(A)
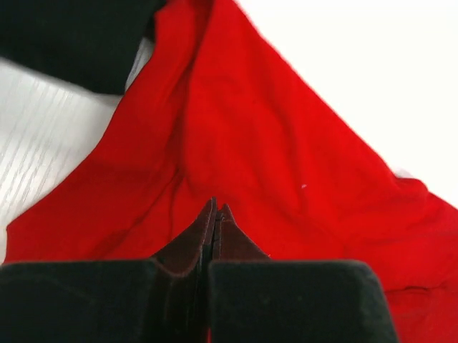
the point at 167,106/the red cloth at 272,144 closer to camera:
the point at 167,106
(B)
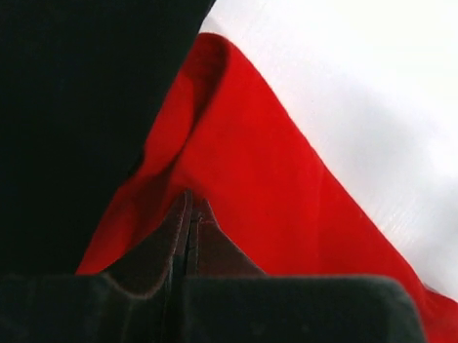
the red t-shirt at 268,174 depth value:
15.7 centimetres
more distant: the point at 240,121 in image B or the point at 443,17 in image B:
the point at 443,17 in image B
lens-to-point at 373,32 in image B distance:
18.5 centimetres
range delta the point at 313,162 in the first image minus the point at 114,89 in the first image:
9.8 centimetres
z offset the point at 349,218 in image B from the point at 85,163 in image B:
9.0 centimetres
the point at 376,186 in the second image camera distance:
21.9 centimetres
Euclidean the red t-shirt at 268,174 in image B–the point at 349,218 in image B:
6.5 centimetres
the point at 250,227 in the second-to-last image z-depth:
20.0 centimetres
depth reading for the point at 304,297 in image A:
3.2 centimetres
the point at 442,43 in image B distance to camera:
20.9 centimetres
